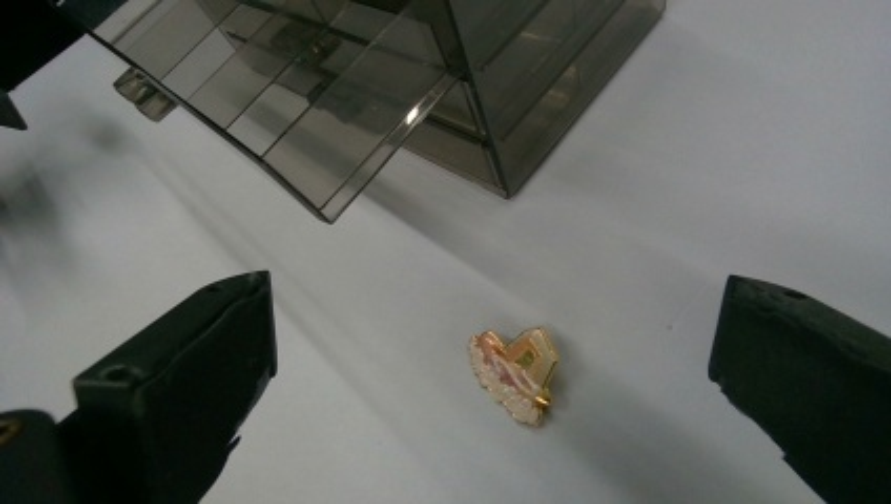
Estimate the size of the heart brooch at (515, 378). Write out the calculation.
Physical size: about 2.7 cm
Edge pixels: (512, 340), (519, 420)
Size in the image = sqrt((519 - 512)^2 + (420 - 340)^2) = 80 px
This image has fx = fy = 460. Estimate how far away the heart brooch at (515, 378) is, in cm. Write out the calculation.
Depth = focal length * physical size / size in the image = 460 * 2.7 / 80 = 15.5 cm
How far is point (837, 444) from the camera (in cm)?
6.3
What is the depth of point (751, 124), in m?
0.188
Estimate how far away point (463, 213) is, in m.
0.211
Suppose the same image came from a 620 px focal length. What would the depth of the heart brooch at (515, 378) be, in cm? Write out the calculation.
Depth = focal length * physical size / size in the image = 620 * 2.7 / 80 = 20.9 cm
